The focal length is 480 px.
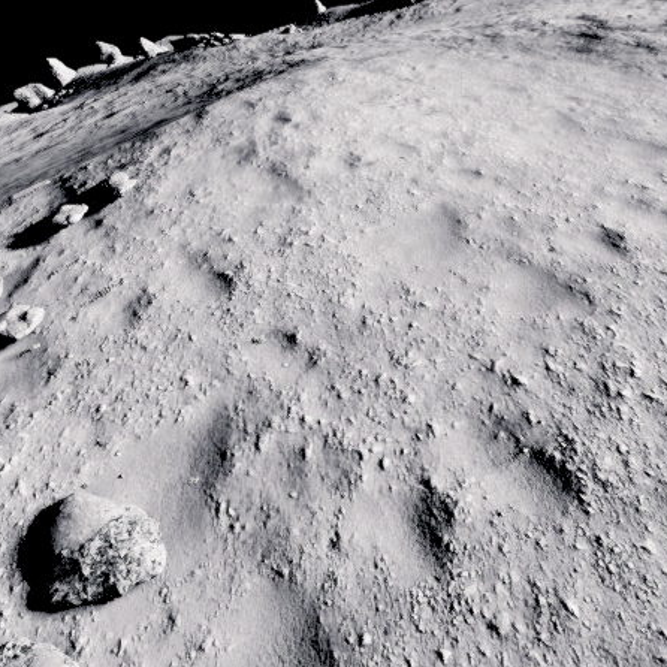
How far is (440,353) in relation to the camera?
4792 mm

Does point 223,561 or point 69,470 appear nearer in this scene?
point 223,561

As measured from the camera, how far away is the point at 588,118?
8.21m

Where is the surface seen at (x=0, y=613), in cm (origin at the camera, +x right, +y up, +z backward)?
(-241, -202, -396)

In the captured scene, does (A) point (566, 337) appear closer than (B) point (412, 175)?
Yes

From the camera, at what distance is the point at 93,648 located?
3.70 m

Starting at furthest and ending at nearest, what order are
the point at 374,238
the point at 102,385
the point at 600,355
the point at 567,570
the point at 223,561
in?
the point at 374,238, the point at 102,385, the point at 600,355, the point at 223,561, the point at 567,570

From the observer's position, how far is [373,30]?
29.2 meters

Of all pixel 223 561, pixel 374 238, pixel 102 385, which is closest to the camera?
pixel 223 561

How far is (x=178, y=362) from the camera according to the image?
17.5 ft

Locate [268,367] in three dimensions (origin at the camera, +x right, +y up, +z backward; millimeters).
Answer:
(-650, -321, -5075)

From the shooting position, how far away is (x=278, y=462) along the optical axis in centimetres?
436

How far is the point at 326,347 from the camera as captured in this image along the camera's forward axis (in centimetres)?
512

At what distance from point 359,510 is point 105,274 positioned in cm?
474

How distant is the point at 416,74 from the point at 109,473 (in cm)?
1177

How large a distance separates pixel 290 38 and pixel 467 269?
113 ft

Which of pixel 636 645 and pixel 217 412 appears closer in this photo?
pixel 636 645

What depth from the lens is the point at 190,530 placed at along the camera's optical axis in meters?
4.12

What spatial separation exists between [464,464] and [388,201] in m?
4.17

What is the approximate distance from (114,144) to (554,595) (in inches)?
472

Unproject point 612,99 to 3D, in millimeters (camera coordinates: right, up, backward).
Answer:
(5667, 4757, -8835)

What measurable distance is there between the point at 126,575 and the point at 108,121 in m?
19.8

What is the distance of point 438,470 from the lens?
403cm
